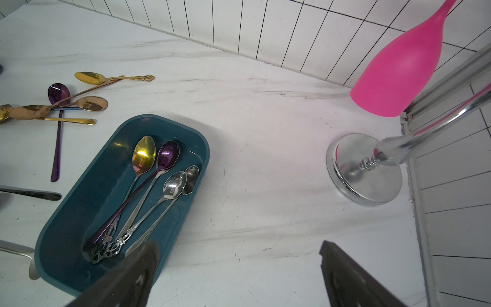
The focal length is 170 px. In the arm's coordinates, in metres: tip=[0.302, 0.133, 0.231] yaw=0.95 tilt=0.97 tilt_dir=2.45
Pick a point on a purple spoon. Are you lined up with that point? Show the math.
Purple spoon: at (169, 151)
Going straight down, the gripper lands at: (226, 253)
Gap right in the image ≈ -0.113 m
Gap up in the image ≈ 0.155 m
Image right, in the arm's axes = (cos(yaw), sin(yaw)) = (cos(0.95), sin(0.95)) = (0.582, 0.813)
Image up, in the arm's axes = (-sin(yaw), cos(yaw)) = (-0.813, 0.582)
Move = gap right × image right + gap up × image up = -0.113 × (0.582, 0.813) + 0.155 × (-0.813, 0.582) = (-0.192, -0.002) m
New position = tip + move = (0.302, 0.133) + (-0.192, -0.002) = (0.110, 0.131) m
Distance to move = √((-0.192)² + (-0.002)²) = 0.192 m
Lined up (within 0.02 m)? 0.192 ≥ 0.02, so no
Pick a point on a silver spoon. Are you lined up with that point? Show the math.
Silver spoon: at (191, 172)
Going straight down, the gripper lands at: (226, 253)
Gap right in the image ≈ -0.070 m
Gap up in the image ≈ 0.122 m
Image right, in the arm's axes = (cos(yaw), sin(yaw)) = (cos(0.95), sin(0.95)) = (0.582, 0.813)
Image up, in the arm's axes = (-sin(yaw), cos(yaw)) = (-0.813, 0.582)
Move = gap right × image right + gap up × image up = -0.070 × (0.582, 0.813) + 0.122 × (-0.813, 0.582) = (-0.140, 0.014) m
New position = tip + move = (0.302, 0.133) + (-0.140, 0.014) = (0.162, 0.147) m
Distance to move = √((-0.140)² + 0.014²) = 0.141 m
Lined up (within 0.02 m)? 0.141 ≥ 0.02, so no
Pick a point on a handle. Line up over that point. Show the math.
Handle: at (53, 196)
Going straight down, the gripper lands at: (226, 253)
Gap right in the image ≈ -0.303 m
Gap up in the image ≈ 0.080 m
Image right, in the arm's axes = (cos(yaw), sin(yaw)) = (cos(0.95), sin(0.95)) = (0.582, 0.813)
Image up, in the arm's axes = (-sin(yaw), cos(yaw)) = (-0.813, 0.582)
Move = gap right × image right + gap up × image up = -0.303 × (0.582, 0.813) + 0.080 × (-0.813, 0.582) = (-0.241, -0.200) m
New position = tip + move = (0.302, 0.133) + (-0.241, -0.200) = (0.061, -0.067) m
Distance to move = √((-0.241)² + (-0.200)²) = 0.313 m
Already lined up (within 0.02 m)? 0.313 ≥ 0.02, so no
